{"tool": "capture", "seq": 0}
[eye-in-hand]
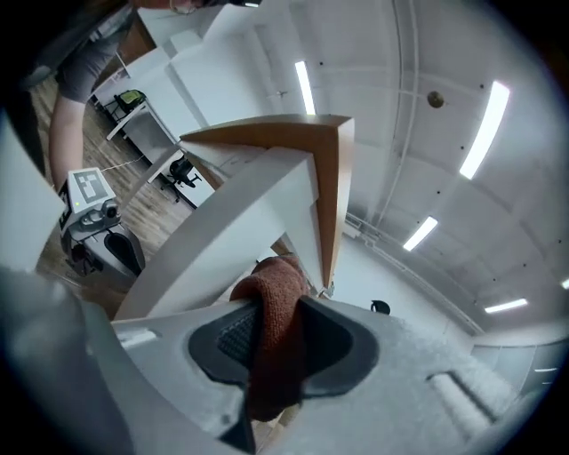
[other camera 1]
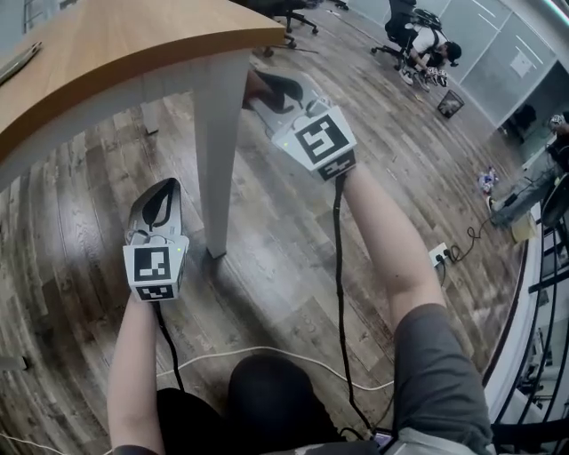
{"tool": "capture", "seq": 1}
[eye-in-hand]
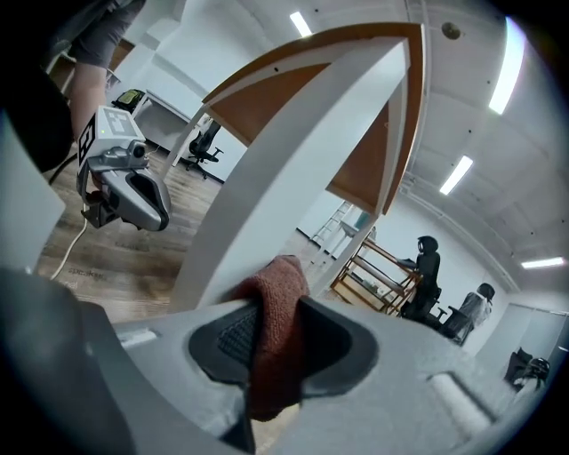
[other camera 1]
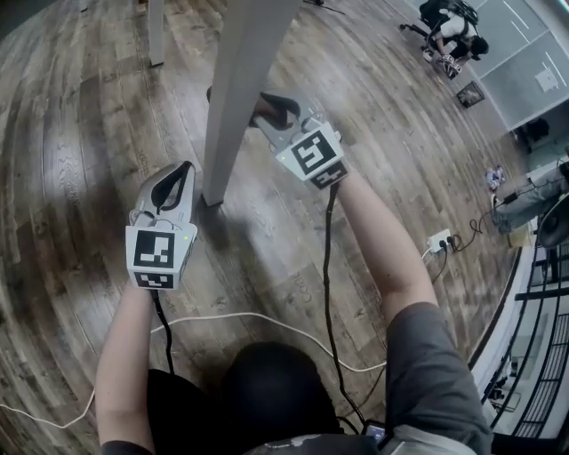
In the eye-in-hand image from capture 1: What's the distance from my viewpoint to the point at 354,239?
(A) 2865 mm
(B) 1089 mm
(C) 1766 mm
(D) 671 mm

(D) 671 mm

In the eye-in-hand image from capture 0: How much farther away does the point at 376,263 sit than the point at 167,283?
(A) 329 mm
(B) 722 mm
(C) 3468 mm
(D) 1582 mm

(C) 3468 mm

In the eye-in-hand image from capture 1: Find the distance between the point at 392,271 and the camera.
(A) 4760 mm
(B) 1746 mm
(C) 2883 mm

(C) 2883 mm

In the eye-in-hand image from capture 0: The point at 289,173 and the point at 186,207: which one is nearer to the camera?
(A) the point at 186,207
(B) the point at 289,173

(B) the point at 289,173

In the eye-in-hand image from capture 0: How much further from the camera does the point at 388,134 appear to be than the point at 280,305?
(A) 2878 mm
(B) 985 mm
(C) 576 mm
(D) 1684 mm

(D) 1684 mm

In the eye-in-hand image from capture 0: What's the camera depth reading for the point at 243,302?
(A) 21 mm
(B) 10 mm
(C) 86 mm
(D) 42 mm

(C) 86 mm

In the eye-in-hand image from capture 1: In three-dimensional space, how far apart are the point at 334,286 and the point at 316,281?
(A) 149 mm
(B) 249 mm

(B) 249 mm

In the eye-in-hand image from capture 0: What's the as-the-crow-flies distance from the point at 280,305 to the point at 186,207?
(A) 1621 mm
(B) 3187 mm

(B) 3187 mm

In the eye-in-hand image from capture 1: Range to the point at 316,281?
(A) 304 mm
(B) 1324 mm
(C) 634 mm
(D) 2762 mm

(B) 1324 mm

